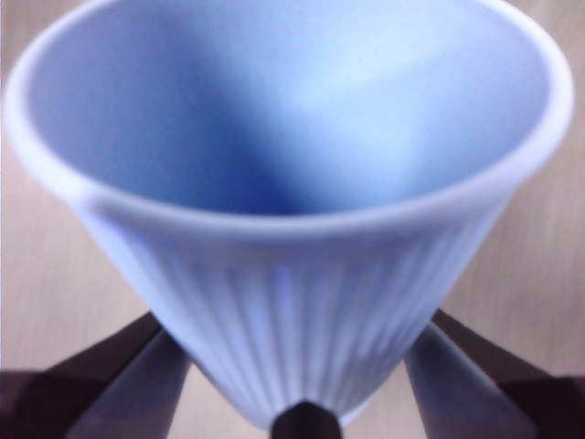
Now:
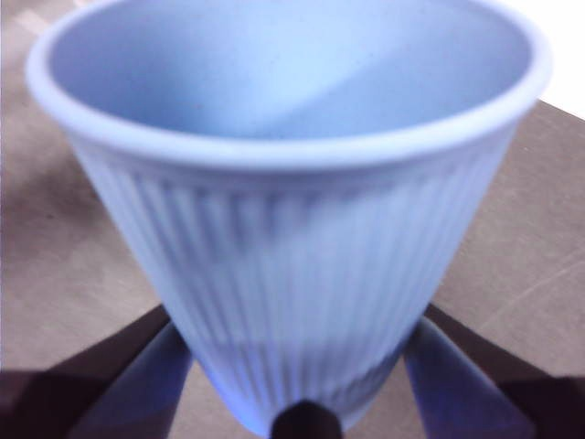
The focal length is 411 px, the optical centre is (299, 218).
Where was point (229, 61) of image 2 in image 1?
out of view
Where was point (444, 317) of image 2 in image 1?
on the gripper
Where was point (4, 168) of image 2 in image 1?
out of view
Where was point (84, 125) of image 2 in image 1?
moved
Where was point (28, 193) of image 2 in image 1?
out of view
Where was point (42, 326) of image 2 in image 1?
out of view
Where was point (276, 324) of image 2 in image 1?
moved
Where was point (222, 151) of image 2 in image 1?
moved
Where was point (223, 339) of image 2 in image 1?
moved
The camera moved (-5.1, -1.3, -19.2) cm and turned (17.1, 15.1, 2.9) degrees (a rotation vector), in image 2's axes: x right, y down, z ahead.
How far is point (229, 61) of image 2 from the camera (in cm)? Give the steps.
Match in image 1: out of view, so can't triangulate
Depth by eye ≈ 10.4 cm
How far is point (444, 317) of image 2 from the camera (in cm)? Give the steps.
Match in image 1: it moves with the camera, so can't triangulate
Depth by eye ≈ 10.3 cm
